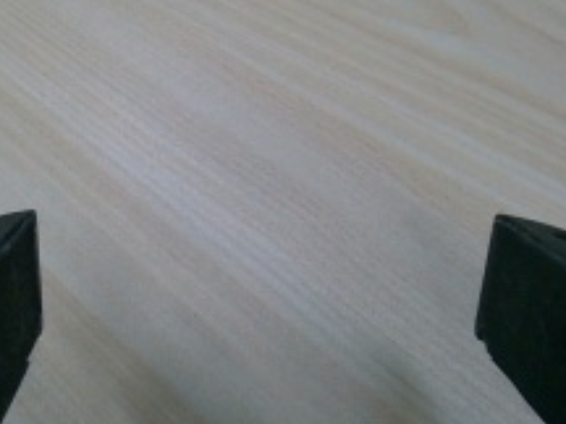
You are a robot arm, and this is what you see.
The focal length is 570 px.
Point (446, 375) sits 0.13m from the camera.
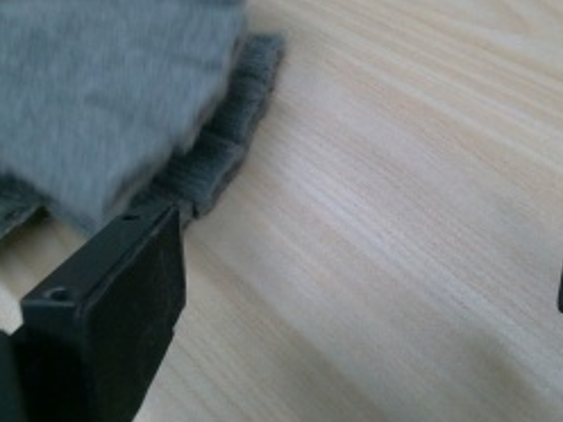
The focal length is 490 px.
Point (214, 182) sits 0.15m from the camera.
